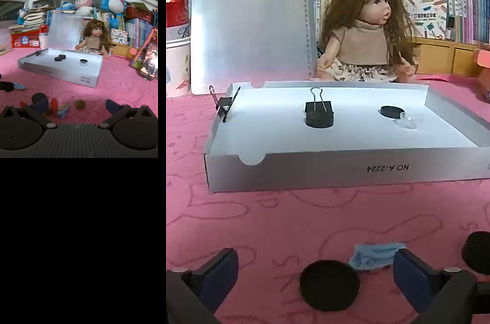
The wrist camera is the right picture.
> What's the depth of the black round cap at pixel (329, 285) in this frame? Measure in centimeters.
16.9
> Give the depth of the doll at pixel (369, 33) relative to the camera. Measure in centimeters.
54.8
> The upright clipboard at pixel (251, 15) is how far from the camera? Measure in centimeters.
51.2
